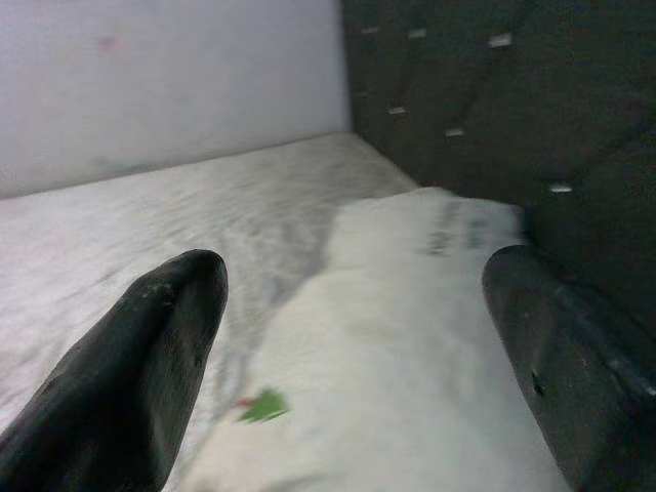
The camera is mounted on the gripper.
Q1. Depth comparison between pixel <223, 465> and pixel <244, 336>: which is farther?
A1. pixel <244, 336>

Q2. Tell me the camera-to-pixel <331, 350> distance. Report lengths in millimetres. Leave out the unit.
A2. 422

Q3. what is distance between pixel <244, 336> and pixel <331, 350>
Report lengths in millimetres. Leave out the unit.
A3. 298

